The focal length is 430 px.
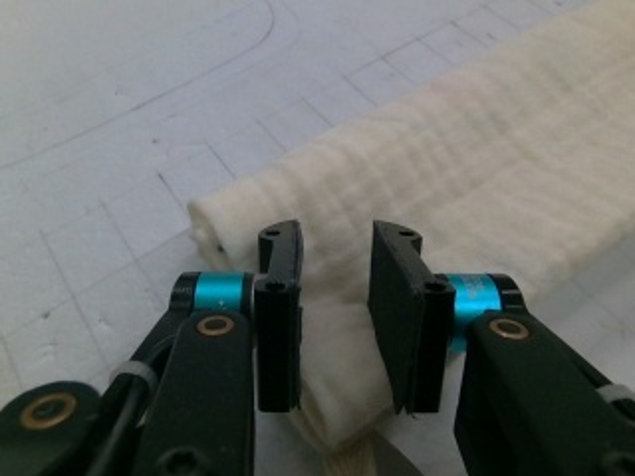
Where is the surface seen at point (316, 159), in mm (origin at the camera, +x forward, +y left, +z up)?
(114, 0, 21)

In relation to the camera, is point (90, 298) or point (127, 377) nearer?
point (127, 377)

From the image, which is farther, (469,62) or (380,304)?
(469,62)

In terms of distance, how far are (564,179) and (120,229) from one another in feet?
0.434

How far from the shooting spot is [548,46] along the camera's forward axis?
0.529 ft

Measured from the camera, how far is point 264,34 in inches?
6.91

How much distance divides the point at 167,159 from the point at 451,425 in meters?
0.115

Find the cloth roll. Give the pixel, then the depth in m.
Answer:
[508,157], 0.135 m

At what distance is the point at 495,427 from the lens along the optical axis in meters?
0.063

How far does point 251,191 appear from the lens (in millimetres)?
107

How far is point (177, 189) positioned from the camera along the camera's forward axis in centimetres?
13.6

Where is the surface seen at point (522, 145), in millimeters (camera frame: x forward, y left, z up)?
(138, -64, 29)

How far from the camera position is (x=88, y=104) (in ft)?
0.499

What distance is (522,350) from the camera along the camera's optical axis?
6.5 cm

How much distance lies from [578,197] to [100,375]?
13.7cm

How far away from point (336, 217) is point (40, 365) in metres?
0.085

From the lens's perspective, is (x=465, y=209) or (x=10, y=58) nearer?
(x=465, y=209)

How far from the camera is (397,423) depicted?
0.092m
